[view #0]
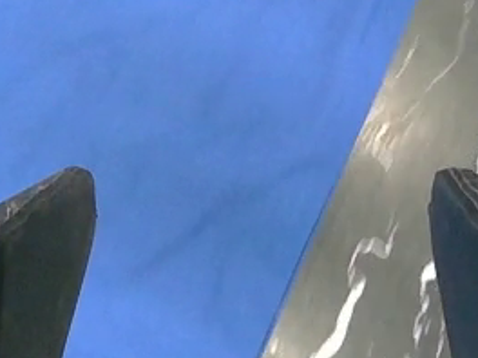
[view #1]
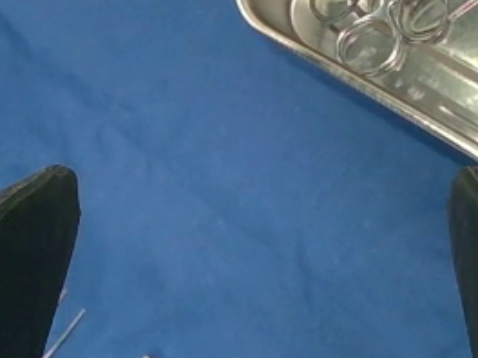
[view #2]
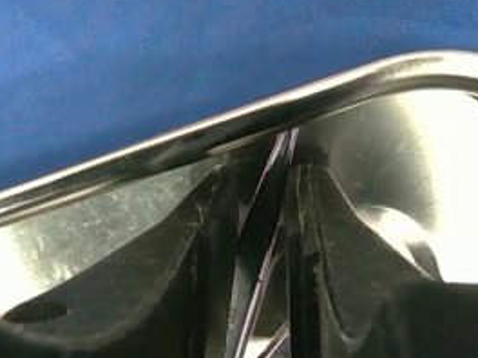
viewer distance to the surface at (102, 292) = 8.3 centimeters
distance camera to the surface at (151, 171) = 14.3 centimeters
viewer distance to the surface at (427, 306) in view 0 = 36.8 centimeters
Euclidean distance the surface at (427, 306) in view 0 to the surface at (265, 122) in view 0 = 12.7 centimeters
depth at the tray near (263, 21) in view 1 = 30.3 centimeters
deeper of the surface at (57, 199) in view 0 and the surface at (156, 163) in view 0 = the surface at (156, 163) in view 0
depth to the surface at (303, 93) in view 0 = 35.0 centimeters
